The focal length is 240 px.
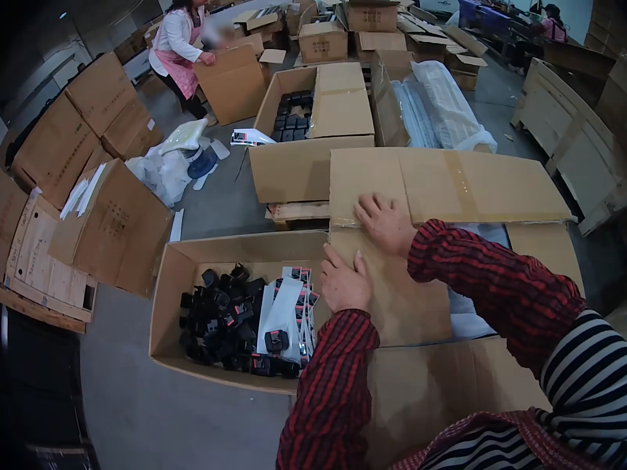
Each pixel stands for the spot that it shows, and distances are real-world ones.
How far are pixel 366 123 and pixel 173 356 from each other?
120.2 cm

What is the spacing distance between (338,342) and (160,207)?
117.7 cm

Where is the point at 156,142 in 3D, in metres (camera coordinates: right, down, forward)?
(-1.353, -0.788, 1.621)

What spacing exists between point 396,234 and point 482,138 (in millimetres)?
603

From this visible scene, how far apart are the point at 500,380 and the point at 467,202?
0.39m

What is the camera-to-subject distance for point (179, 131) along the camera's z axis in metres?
1.13

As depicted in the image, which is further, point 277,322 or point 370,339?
point 277,322

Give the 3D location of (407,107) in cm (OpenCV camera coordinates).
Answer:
(47.2, -66.5, 104.9)

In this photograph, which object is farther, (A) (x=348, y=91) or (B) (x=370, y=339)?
(A) (x=348, y=91)

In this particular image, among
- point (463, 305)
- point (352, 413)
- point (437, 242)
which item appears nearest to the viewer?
point (352, 413)

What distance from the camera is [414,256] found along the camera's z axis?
0.35m

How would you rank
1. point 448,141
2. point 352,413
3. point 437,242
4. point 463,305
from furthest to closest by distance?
point 448,141 → point 463,305 → point 437,242 → point 352,413

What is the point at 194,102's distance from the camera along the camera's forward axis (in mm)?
1529

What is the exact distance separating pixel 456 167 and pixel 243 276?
834 mm

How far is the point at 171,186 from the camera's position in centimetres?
130.5

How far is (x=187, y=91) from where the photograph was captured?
129.1 centimetres

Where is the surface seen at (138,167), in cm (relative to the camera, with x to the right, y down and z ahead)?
(-107.8, -41.1, 114.8)

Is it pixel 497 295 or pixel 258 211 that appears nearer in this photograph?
pixel 497 295

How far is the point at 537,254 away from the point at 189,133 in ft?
5.05

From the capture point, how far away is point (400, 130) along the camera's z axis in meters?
0.73

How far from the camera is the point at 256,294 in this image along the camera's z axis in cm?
91.3

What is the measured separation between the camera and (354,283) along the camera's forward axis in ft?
1.37

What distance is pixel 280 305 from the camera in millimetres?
864
